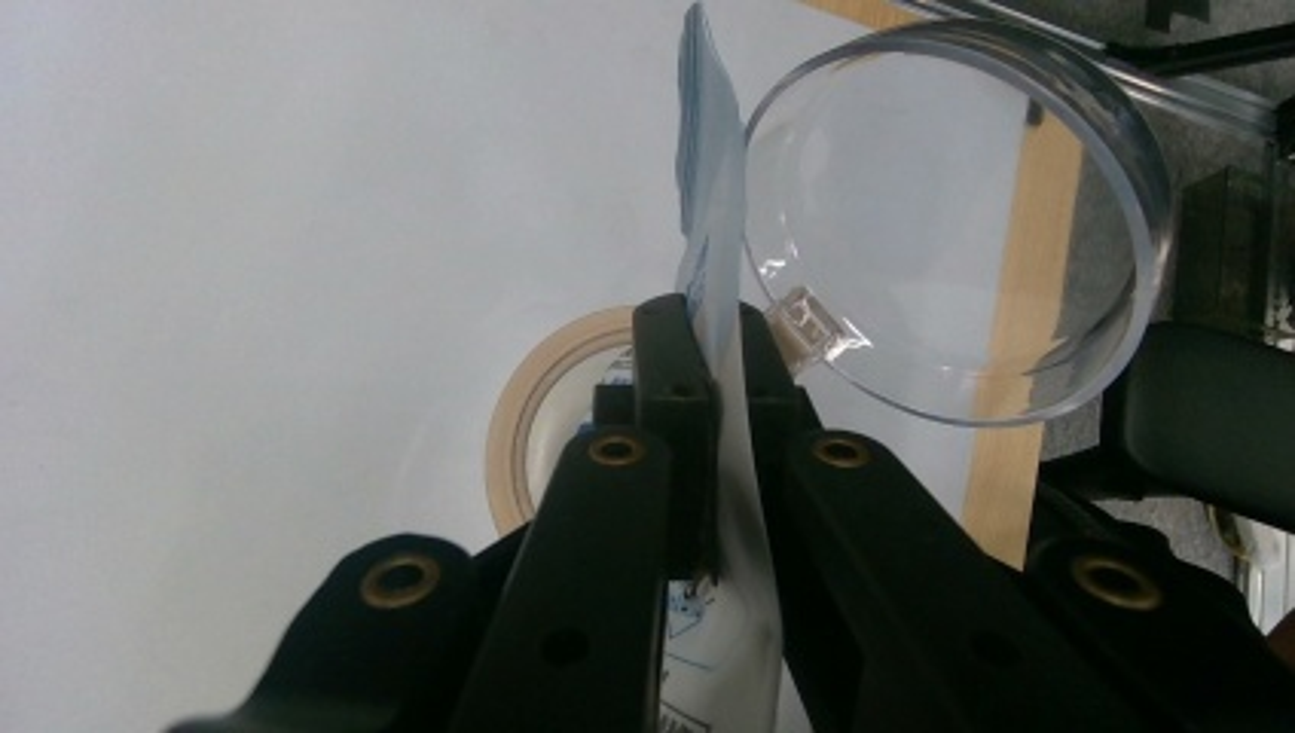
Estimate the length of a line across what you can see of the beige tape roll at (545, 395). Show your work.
Actual size ≈ 5.3 cm
Opposite edges: (490, 501), (597, 313)
Size in the image = sqrt((597 - 490)^2 + (501 - 313)^2) = 216 px
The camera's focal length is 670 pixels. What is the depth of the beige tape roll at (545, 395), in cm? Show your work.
Distance from the camera = focal length * actual size / size in the image = 670 * 5.3 / 216 = 16.4 cm
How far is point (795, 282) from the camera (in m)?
0.155
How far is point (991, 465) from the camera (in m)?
0.285
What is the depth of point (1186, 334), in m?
0.351
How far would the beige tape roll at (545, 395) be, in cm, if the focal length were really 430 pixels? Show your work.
Distance from the camera = focal length * actual size / size in the image = 430 * 5.3 / 216 = 10.6 cm
